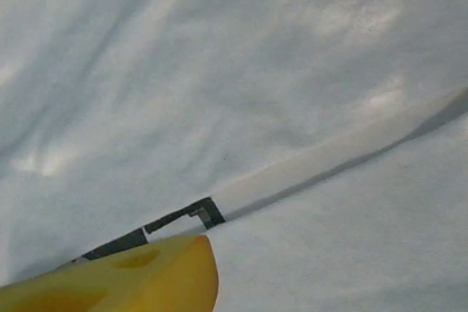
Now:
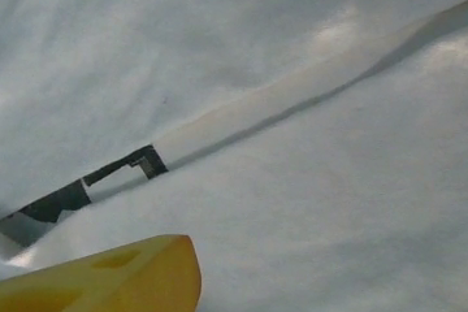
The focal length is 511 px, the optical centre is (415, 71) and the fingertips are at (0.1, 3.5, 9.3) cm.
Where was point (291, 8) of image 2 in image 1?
[344, 77]
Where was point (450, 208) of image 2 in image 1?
out of view
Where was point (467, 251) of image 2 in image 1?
out of view
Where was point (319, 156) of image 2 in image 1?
[367, 209]
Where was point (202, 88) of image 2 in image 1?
[259, 146]
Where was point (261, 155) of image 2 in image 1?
[313, 207]
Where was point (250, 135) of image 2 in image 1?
[302, 190]
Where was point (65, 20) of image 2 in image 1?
[134, 84]
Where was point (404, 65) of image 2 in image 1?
[446, 129]
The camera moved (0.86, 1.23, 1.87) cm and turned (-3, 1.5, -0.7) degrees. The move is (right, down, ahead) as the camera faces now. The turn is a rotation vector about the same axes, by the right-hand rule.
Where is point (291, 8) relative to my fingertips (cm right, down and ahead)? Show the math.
Match in image 1: (344, 77)
Lens distortion: small
Without the rotation = (344, 77) rotated by (3, -1.5, 0.7) degrees = (330, 49)
Parallax in y = 49 - 8 = 41 px
Pixels from centre = 49 - 71 = -22 px
Depth = (focal length * move down - pixels from centre * move ahead) / parallax = (511 * 1.23 - (-22) * 1.87) / 41 = (628.53 - (-41.14)) / 41 = 669.67 / 41 = 16.3 cm
Right of the camera = (x - centre x) * depth / focal length = (291 - 415) * 16.3 / 511 = -4.0 cm
Down from the camera = (y - centre y) * depth / focal length = (8 - 71) * 16.3 / 511 = -2.0 cm
Offset = (right, down, depth) - fingertips = (-4.0, -2.0, 16.3) - (0.1, 3.5, 9.3) = (-4.1, -5.5, 7.0) cm
Is that point where the fingertips would close? no
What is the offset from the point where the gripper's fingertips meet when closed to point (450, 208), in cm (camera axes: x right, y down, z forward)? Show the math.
Match in image 1: out of view, so can't triangulate
Depth ≈ 15.1 cm
Right of the camera = (x - centre x) * depth / focal length = (450 - 415) * 15.1 / 511 = 1.0 cm
Down from the camera = (y - centre y) * depth / focal length = (208 - 71) * 15.1 / 511 = 4.0 cm
Offset = (right, down, depth) - fingertips = (1.0, 4.0, 15.1) - (0.1, 3.5, 9.3) = (0.9, 0.5, 5.8) cm
Is that point where the fingertips would close? no
